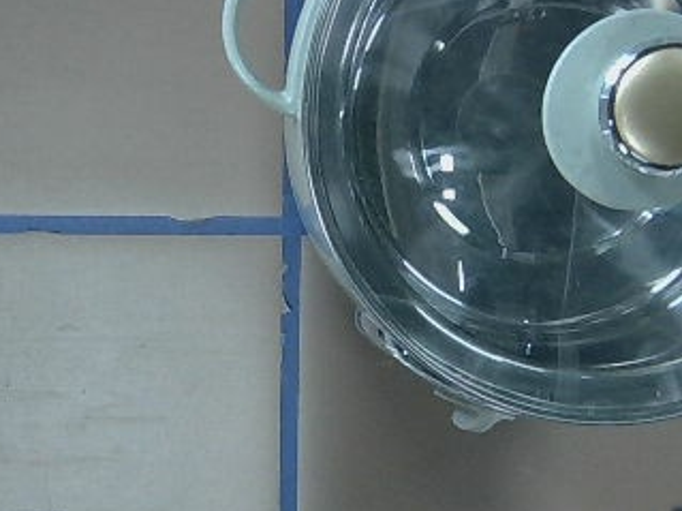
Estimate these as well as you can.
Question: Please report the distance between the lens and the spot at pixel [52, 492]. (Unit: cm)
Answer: Around 52.8 cm.

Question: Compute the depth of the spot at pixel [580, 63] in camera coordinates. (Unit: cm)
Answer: Around 34.9 cm.

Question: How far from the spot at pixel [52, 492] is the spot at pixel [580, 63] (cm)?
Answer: Around 35.4 cm.

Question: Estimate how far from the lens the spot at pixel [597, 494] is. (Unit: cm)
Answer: Around 54.6 cm.

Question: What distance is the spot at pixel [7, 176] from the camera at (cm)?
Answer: Around 50.7 cm.

